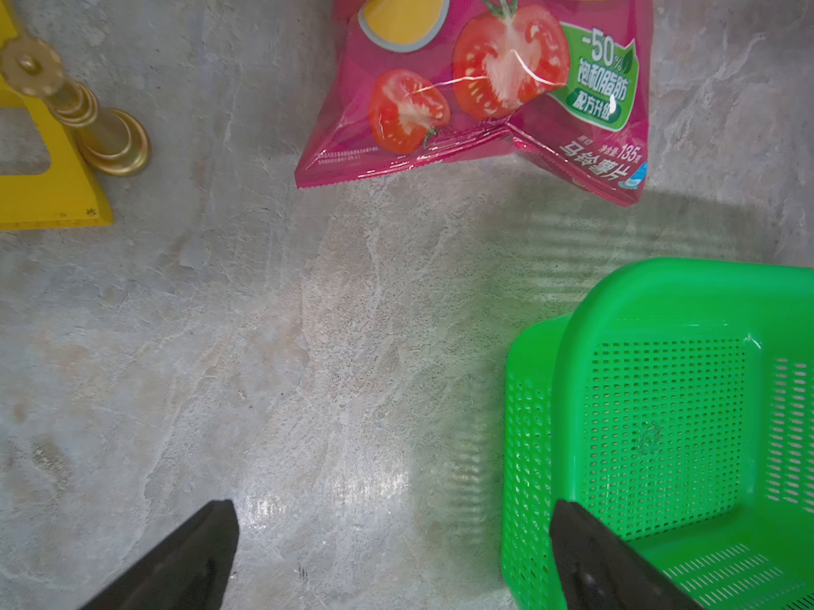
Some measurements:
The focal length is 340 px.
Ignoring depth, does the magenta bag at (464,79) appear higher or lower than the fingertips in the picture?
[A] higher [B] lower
[A] higher
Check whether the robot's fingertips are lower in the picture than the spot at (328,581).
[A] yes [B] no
[B] no
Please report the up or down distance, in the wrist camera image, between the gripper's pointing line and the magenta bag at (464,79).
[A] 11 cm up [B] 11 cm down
[A] 11 cm up
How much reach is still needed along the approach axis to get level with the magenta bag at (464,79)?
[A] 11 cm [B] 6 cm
[A] 11 cm
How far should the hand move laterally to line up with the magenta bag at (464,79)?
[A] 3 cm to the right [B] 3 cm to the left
[A] 3 cm to the right
